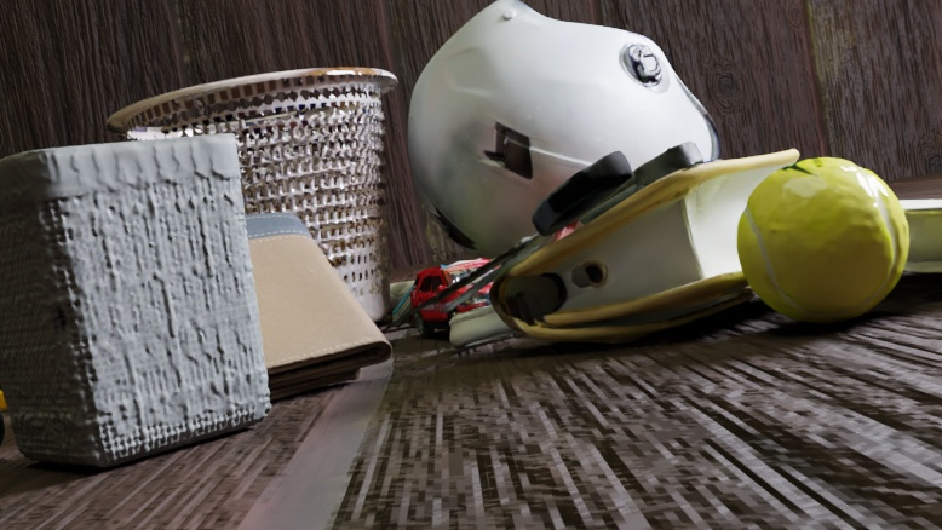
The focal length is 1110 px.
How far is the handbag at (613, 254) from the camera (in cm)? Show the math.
Opposite edges: (453, 344), (797, 151)
True size ~ 19.9 cm
Apparent size = sqrt((797 - 453)**2 + (344 - 151)**2) = 394 px
Depth = focal length * true size / apparent size = 1110 * 19.9 / 394 = 56.1 cm
